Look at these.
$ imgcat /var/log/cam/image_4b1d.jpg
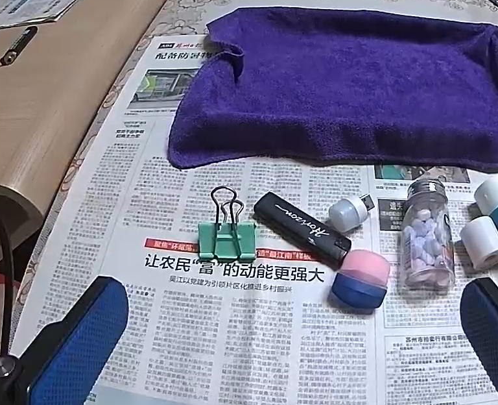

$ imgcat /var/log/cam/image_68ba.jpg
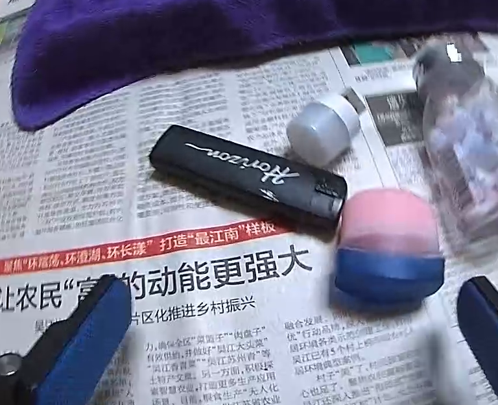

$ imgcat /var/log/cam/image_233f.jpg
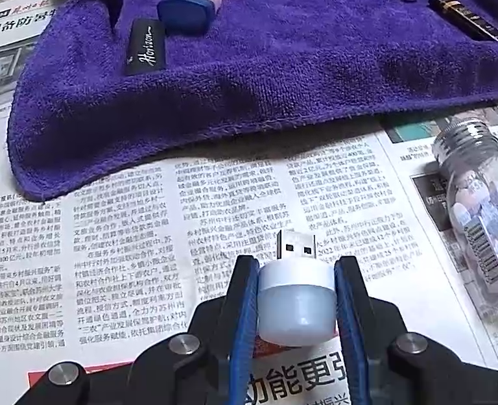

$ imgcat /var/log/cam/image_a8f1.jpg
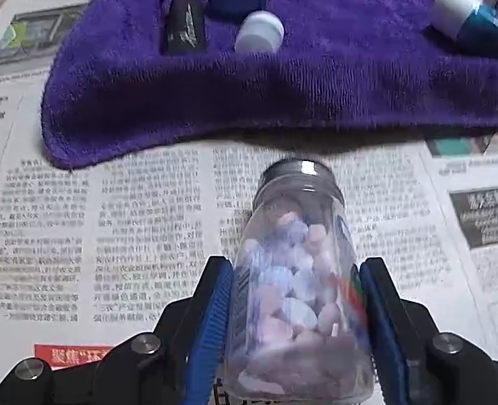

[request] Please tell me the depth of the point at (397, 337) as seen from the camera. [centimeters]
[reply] Approx. 8.3 cm
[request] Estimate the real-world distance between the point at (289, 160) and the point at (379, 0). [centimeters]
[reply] Approx. 19.7 cm
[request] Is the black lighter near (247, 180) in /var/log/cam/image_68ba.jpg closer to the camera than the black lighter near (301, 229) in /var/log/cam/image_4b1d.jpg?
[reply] Yes
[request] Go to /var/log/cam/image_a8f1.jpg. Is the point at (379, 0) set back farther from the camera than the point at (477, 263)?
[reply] Yes
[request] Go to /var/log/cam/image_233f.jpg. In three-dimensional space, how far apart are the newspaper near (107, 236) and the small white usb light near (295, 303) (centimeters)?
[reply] Approx. 9.1 cm
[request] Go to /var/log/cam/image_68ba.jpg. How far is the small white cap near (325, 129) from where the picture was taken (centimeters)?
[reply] Approx. 14.3 cm
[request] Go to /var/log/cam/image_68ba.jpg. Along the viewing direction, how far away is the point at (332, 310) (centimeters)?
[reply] Approx. 13.0 cm
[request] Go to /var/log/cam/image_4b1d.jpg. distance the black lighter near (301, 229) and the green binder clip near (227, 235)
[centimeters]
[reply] Approx. 5.4 cm
